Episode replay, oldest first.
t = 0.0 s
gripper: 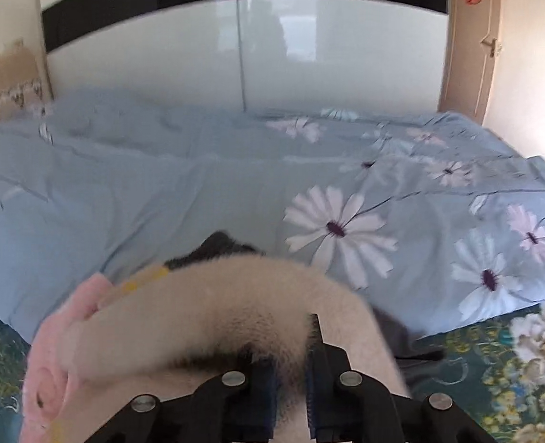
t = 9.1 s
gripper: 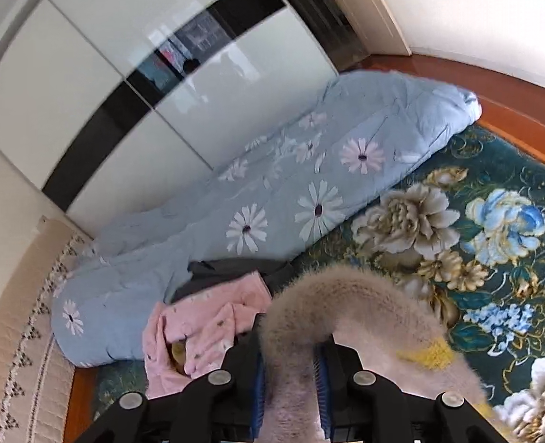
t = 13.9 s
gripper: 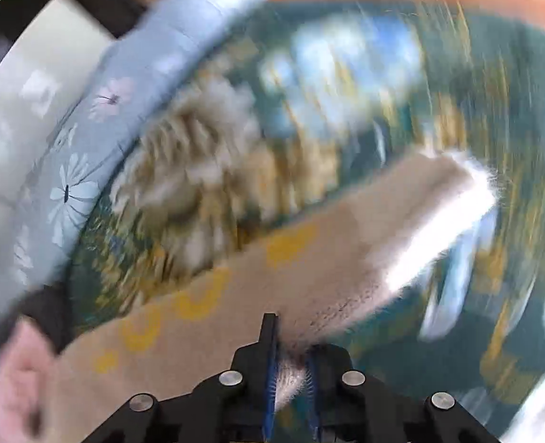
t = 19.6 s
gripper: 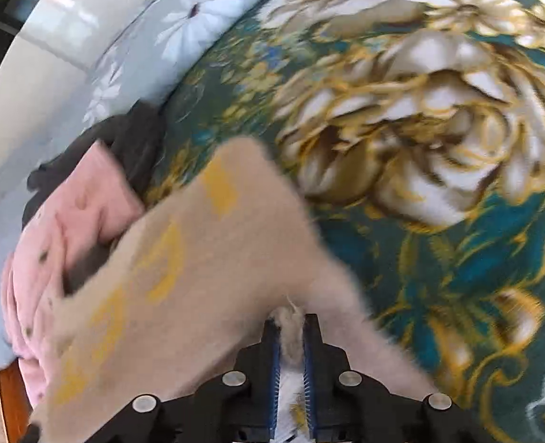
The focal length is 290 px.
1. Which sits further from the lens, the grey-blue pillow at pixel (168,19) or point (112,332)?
The grey-blue pillow at pixel (168,19)
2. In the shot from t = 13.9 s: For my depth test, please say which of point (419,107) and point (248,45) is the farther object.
Point (248,45)
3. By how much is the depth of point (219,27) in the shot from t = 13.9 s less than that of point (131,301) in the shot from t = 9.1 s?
0.586 m
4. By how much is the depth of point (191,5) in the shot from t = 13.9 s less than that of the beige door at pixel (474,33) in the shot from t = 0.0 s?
1.293 m
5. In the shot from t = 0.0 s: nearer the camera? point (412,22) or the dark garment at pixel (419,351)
The dark garment at pixel (419,351)
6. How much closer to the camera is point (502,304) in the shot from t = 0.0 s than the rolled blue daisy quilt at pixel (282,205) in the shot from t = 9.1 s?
0.561 m
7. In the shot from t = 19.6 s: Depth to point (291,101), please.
0.242 m
